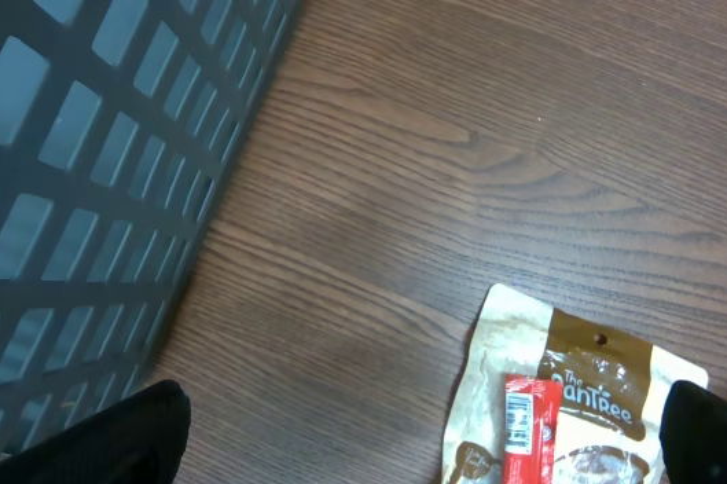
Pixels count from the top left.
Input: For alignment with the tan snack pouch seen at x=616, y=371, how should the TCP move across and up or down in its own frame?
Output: right: 12.4 centimetres; down: 11.8 centimetres
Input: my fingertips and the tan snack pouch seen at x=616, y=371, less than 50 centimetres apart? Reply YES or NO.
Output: YES
